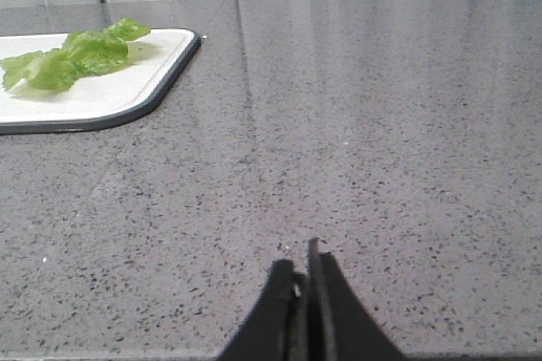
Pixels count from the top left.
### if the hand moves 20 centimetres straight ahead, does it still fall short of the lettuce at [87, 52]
yes

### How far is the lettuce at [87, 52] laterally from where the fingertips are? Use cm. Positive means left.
19.2

